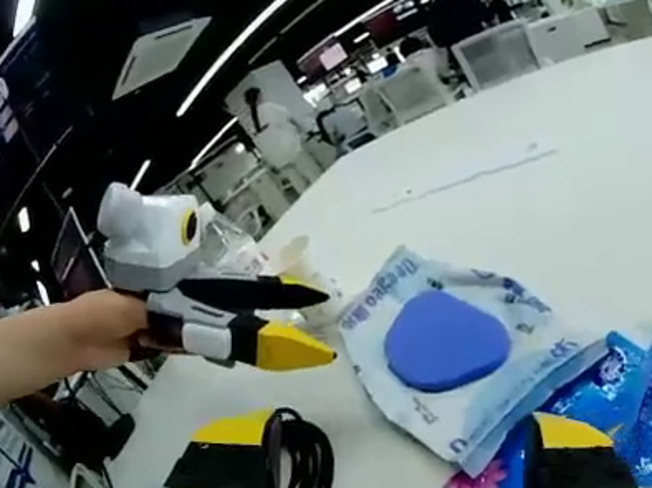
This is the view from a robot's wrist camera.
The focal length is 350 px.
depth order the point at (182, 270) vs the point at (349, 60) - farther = The point at (349, 60)
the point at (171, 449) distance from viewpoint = 0.364 m
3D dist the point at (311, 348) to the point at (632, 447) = 0.180 m
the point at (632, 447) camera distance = 0.080 m
